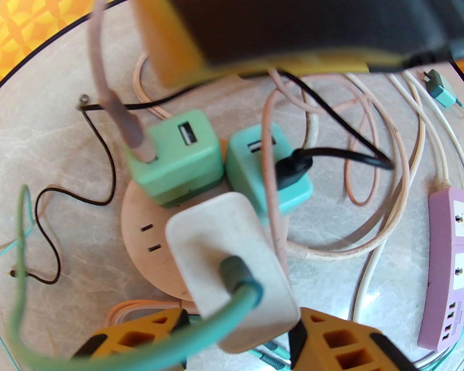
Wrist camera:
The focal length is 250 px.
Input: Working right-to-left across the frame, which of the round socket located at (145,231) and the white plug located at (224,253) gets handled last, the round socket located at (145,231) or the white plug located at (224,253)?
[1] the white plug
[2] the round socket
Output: [2] the round socket
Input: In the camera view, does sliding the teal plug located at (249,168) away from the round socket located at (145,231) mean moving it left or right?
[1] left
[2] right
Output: [2] right
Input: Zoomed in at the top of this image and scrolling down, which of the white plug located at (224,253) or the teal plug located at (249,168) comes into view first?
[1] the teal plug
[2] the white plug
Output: [1] the teal plug
